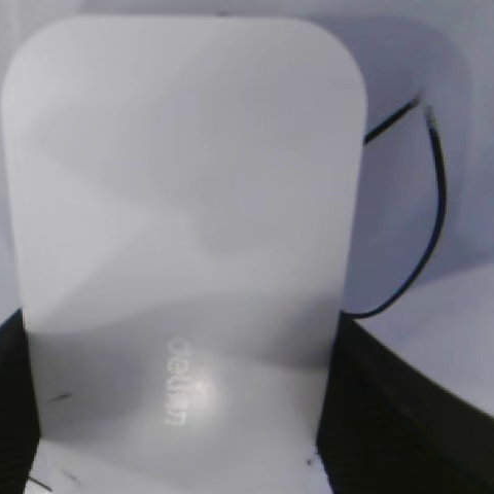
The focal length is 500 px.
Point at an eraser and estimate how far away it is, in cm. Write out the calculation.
Position in the image: (185, 205)
Edge pixels: (15, 254), (348, 254)
Span in the image = 348 - 15 = 333 px
Real span ≈ 6.0 cm
Distance = focal length * real span / span in the image = 500 * 6.0 / 333 = 9.0 cm
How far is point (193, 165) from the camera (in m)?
0.086
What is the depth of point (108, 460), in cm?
10.8
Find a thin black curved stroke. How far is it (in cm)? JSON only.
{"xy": [442, 205], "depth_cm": 11.4}
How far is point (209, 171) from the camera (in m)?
0.086
